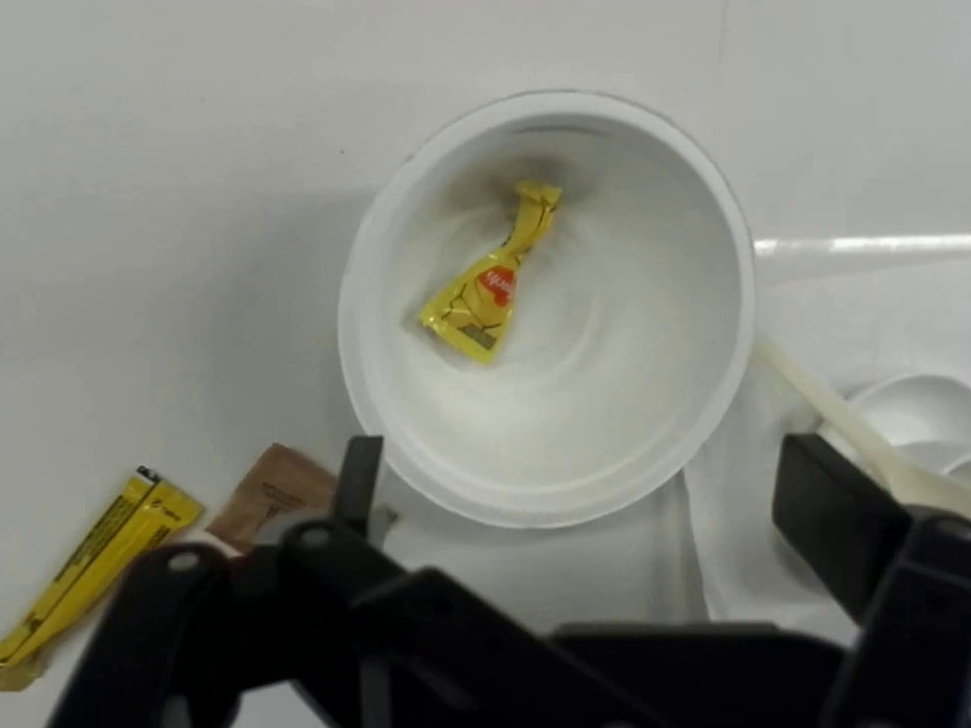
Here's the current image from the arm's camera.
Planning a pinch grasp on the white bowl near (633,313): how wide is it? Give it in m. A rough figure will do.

Looks like 0.15 metres.

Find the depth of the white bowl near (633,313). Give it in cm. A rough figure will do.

I'd estimate 31 centimetres.

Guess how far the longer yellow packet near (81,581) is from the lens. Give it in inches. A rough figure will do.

It's 11 inches away.

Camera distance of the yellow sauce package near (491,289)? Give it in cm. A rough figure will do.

Around 30 centimetres.

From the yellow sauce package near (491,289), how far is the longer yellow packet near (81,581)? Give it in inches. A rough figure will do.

Best guess: 8 inches.

